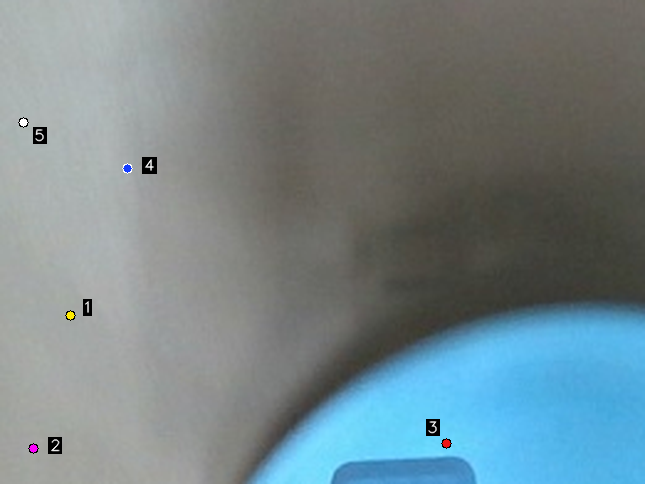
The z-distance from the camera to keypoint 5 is 9.4 in.
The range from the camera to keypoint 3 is 10.1 in.
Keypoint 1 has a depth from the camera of 9.9 in.
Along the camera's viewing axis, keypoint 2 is 10.2 in out.
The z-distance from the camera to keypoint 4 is 9.6 in.
